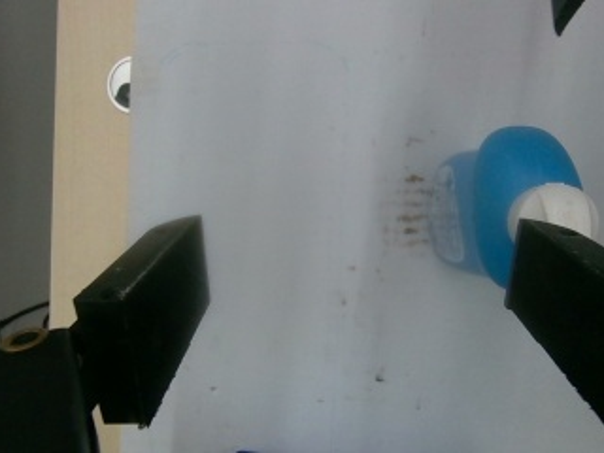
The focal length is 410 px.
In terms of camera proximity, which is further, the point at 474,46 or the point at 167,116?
the point at 167,116

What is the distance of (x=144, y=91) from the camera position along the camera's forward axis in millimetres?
388

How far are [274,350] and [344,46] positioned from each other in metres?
0.281

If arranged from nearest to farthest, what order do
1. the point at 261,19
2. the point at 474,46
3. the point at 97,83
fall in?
the point at 474,46
the point at 261,19
the point at 97,83

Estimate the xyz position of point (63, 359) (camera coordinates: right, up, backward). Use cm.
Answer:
(-3.7, -2.0, -6.4)

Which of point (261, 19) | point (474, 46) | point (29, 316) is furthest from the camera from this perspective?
point (29, 316)

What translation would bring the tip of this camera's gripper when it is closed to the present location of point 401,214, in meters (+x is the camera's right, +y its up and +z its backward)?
(0.073, 0.018, -0.245)

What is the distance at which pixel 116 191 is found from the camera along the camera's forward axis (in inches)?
16.47

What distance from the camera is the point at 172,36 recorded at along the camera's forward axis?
1.254 feet

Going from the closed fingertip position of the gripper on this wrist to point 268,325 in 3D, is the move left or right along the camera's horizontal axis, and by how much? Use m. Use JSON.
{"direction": "left", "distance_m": 0.044}

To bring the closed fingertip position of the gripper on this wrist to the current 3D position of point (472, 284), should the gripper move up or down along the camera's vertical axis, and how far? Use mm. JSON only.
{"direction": "down", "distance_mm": 43}

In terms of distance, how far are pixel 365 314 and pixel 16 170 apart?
1.228 meters

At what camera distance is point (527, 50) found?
0.338 m

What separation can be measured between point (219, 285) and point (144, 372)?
31.3cm

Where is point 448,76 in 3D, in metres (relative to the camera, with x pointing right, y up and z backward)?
(0.127, 0.130, -0.348)

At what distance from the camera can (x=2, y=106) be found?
1.192 metres

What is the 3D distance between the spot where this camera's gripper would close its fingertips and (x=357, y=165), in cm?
25.9

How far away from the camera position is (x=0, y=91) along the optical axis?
119.1 cm

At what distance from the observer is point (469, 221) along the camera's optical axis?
0.710ft

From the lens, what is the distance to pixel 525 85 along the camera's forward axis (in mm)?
340

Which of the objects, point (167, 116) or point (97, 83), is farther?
point (97, 83)

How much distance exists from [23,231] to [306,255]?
1154mm

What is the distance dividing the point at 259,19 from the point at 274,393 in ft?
1.120

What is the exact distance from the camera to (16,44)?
1.179m

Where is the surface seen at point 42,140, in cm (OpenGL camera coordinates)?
(-73.4, 24.3, -118.2)

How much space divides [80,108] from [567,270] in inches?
18.06
